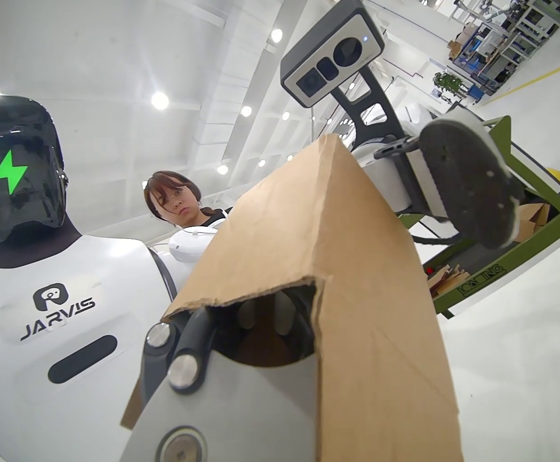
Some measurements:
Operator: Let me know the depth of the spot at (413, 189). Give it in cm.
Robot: 12.1
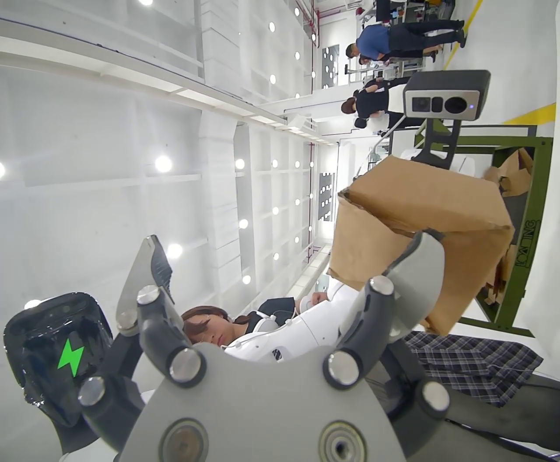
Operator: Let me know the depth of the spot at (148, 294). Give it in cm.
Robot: 7.8
